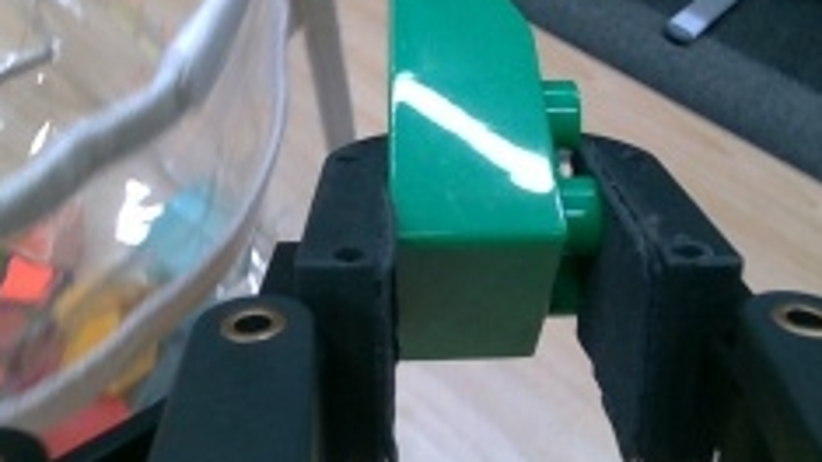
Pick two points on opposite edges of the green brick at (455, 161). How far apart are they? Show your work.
Actual size ≈ 1.9 cm
Endpoints: (390, 161), (554, 161)
Size in the image = 554 - 390 = 164 px
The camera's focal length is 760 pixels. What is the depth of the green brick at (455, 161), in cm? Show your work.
Distance = focal length * actual size / size in the image = 760 * 1.9 / 164 = 8.8 cm
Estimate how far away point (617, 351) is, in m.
0.081
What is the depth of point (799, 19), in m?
1.767
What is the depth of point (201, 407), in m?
0.057
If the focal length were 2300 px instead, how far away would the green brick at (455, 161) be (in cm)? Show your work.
Distance = focal length * actual size / size in the image = 2300 * 1.9 / 164 = 26.6 cm
